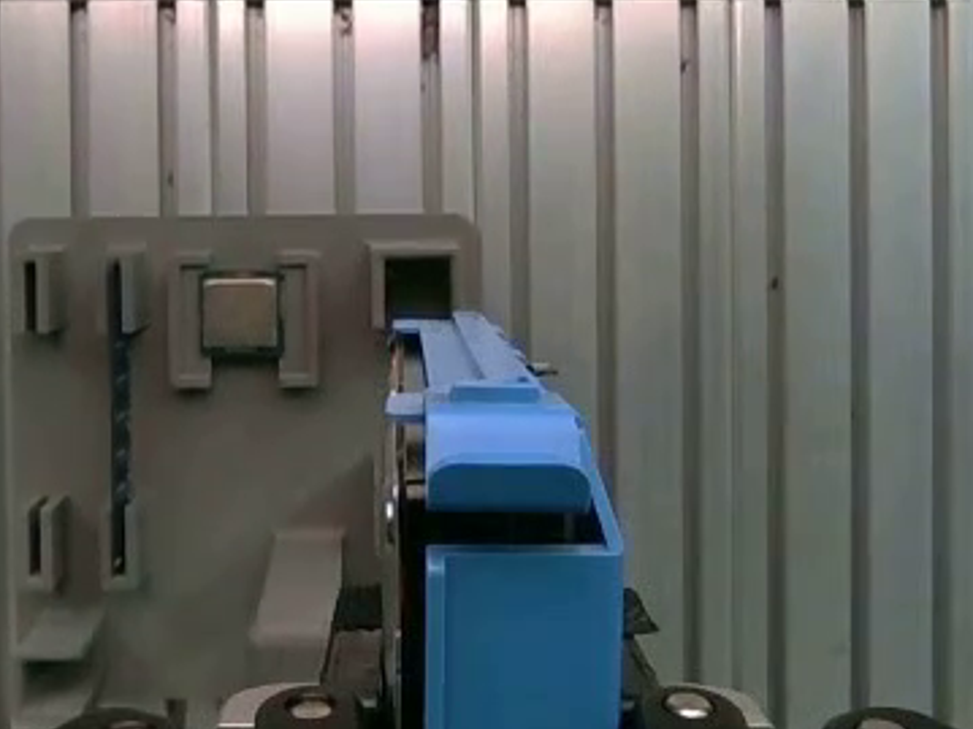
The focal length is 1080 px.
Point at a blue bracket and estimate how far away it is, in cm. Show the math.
Position in the image: (521, 616)
Edges: (427, 565), (621, 547)
Size in the image = sqrt((621 - 427)^2 + (565 - 547)^2) = 195 px
Real size: about 2.0 cm
Distance from the camera = focal length * real size / size in the image = 1080 * 2.0 / 195 = 11.1 cm
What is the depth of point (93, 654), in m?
0.47
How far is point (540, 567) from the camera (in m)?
0.11
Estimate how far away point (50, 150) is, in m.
0.49
